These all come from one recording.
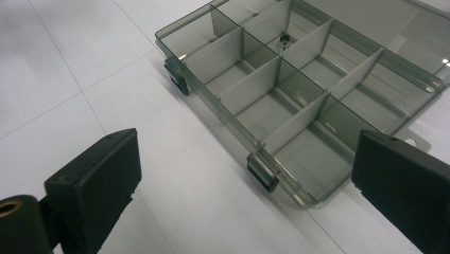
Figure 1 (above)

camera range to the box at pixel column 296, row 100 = 8 inches.
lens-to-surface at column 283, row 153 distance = 7 inches.
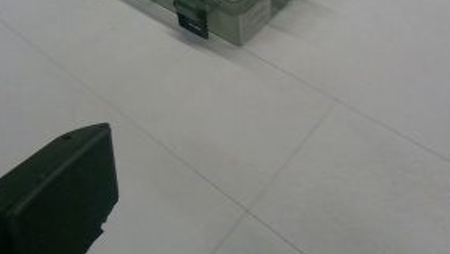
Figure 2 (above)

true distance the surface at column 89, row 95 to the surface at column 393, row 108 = 8 inches.
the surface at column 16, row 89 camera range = 10 inches.
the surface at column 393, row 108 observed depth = 8 inches.
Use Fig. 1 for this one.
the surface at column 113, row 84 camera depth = 10 inches.
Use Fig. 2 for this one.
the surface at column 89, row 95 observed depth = 10 inches.
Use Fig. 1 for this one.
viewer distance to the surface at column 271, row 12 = 9 inches.
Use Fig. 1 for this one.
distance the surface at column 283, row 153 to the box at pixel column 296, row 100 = 2 inches.
